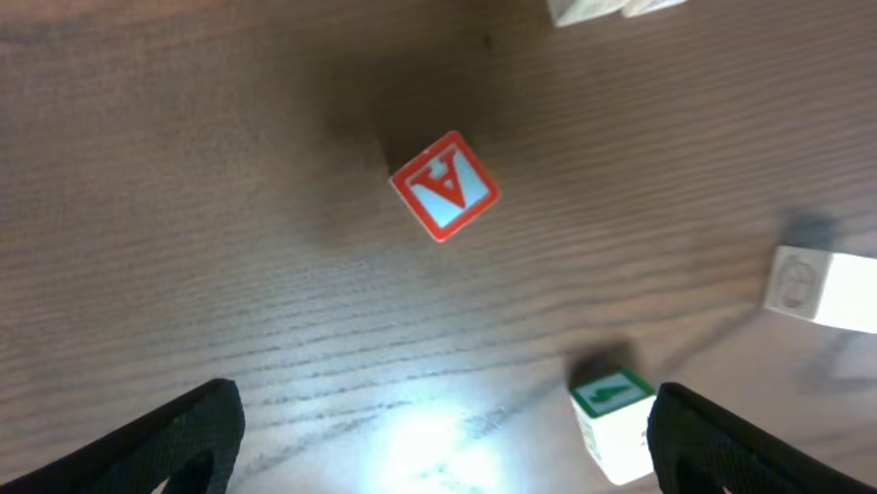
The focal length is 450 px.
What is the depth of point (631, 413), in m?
0.178
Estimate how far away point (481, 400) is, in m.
0.203
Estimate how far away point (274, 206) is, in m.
0.183
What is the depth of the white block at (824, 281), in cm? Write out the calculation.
Actual size ~ 2.9 cm
Edges: (819, 322), (829, 253)
Size in pixels = sqrt((829 - 819)**2 + (322 - 253)**2) = 70 px
Distance from the camera = focal length * actual size / size in pixels = 450 * 2.9 / 70 = 18.6 cm
